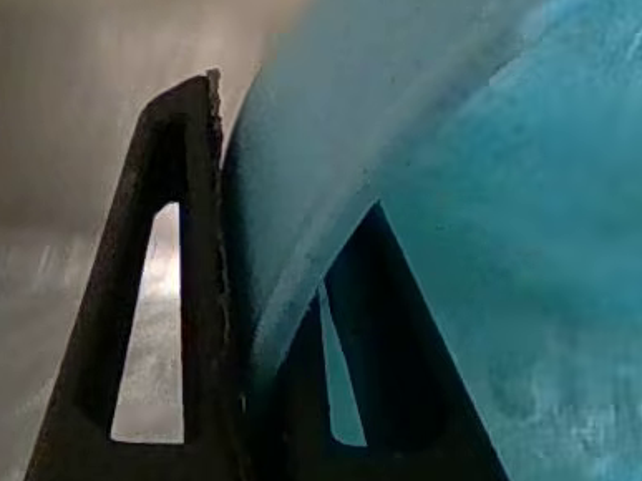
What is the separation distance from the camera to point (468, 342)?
0.530ft

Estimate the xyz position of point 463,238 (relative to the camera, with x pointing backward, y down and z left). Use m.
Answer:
(-0.156, -0.001, -0.019)

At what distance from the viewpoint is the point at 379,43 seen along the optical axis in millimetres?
95

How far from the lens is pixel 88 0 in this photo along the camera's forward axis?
10.77 inches

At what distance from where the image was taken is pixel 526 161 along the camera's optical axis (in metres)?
0.154

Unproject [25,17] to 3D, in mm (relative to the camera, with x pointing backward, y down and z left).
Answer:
(-269, -58, 76)

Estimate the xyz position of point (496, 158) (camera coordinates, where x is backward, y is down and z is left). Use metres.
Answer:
(-0.152, -0.011, -0.023)

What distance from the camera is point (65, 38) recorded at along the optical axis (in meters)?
0.281

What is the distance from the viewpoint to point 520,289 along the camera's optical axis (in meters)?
0.163

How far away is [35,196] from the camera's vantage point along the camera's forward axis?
36.9cm

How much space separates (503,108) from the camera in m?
0.147

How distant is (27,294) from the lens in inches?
17.16
